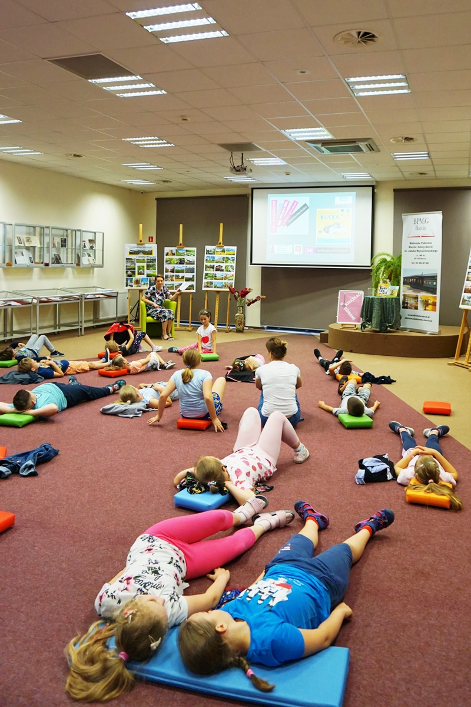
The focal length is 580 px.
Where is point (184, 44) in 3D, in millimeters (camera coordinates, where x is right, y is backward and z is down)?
(-450, -5156, -2726)

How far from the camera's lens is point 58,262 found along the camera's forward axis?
12.6 m

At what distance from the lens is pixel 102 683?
2117mm

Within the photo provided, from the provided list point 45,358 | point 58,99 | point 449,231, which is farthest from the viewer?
point 449,231

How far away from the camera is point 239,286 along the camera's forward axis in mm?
14797

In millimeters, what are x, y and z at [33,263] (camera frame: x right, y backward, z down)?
(-4106, -11859, -1823)

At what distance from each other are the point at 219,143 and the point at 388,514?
289 inches

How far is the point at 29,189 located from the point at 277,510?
1029 cm

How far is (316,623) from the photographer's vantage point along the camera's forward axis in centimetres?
238

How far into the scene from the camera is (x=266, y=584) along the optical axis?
243cm

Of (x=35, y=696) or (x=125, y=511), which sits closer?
(x=35, y=696)

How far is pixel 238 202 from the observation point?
1447cm

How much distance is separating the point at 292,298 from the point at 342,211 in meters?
2.39

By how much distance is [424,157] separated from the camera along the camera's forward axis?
999cm

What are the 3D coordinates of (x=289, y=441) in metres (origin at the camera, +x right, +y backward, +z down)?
(0.43, -4.59, 0.69)

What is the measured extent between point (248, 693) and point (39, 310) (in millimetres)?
11214

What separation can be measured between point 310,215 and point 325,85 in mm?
7287

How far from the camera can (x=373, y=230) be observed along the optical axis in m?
13.1

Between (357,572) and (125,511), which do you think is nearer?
(357,572)

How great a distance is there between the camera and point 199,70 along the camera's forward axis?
5.82m

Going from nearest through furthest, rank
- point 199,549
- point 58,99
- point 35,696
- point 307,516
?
1. point 35,696
2. point 199,549
3. point 307,516
4. point 58,99

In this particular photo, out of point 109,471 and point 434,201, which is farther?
point 434,201

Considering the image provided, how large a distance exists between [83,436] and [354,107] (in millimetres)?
4949
